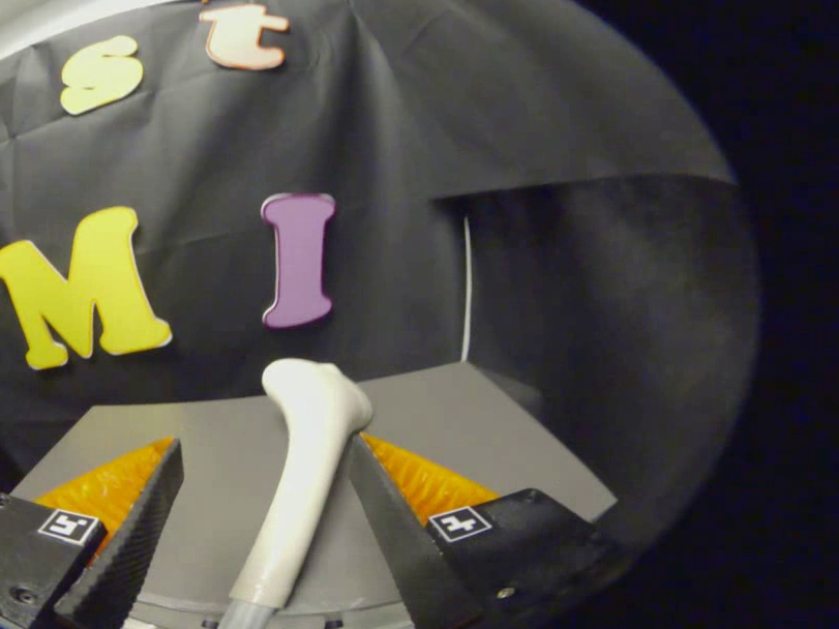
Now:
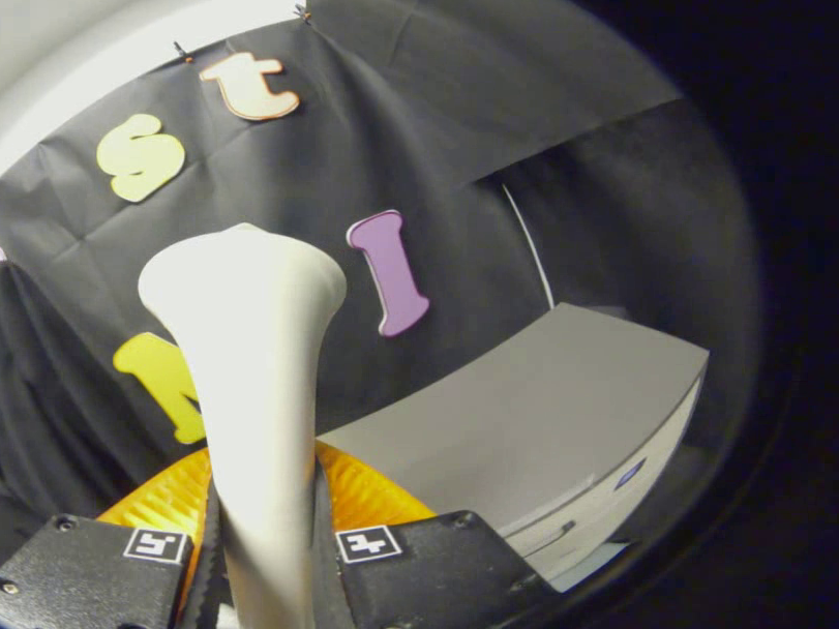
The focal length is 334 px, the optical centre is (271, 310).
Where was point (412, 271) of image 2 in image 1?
[324, 267]
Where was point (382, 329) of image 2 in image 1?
[266, 316]
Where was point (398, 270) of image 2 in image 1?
[308, 261]
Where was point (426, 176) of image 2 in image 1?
[382, 173]
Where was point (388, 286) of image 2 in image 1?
[290, 273]
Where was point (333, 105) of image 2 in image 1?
[319, 75]
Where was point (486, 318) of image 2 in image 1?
[382, 344]
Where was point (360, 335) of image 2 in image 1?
[239, 314]
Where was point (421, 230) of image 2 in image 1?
[353, 228]
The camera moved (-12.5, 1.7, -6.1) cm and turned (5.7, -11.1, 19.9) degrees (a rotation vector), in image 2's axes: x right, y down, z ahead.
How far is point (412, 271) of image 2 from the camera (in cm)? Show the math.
In image 1: (324, 267)
Lens distortion: too large to triangulate
Depth ≈ 66.6 cm
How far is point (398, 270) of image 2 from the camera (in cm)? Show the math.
In image 1: (308, 261)
Lens distortion: too large to triangulate
Depth ≈ 66.4 cm
